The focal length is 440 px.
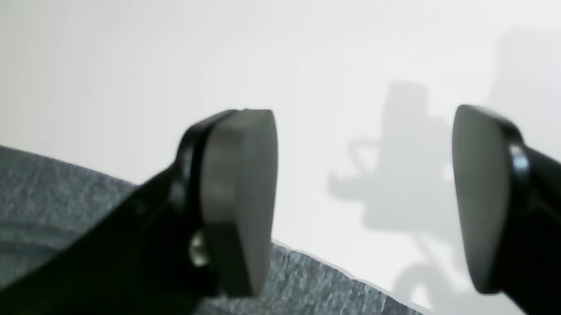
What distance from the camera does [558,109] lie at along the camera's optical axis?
0.702 feet

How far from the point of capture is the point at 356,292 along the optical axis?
0.24 metres

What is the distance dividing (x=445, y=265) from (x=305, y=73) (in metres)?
0.14

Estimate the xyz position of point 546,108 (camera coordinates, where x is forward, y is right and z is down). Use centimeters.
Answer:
(21.6, 14.3, -2.6)

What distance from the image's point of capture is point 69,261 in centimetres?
7.2

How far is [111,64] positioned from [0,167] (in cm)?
9.9

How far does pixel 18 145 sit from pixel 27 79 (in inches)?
1.70

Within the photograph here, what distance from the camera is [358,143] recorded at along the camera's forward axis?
246 millimetres

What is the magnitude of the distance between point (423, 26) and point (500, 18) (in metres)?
0.04

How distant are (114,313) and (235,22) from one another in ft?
0.77

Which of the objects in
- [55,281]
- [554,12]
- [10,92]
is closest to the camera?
[55,281]

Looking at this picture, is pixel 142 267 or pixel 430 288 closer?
pixel 142 267

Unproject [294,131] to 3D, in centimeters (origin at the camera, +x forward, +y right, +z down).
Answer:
(25.9, 0.9, -1.5)

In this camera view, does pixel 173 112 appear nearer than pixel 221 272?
No

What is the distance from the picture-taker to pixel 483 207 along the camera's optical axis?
0.282ft

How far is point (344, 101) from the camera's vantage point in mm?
252

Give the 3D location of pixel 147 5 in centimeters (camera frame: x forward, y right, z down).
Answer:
(30.1, -8.3, -9.8)

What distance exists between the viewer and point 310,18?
0.867 ft

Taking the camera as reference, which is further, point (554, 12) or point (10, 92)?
point (10, 92)

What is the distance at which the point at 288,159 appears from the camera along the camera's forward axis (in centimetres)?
25.9

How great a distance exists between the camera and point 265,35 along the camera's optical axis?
27.2cm

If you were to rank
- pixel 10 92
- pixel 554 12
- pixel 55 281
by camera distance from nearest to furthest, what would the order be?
1. pixel 55 281
2. pixel 554 12
3. pixel 10 92

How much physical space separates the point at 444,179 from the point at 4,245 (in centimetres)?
27.1
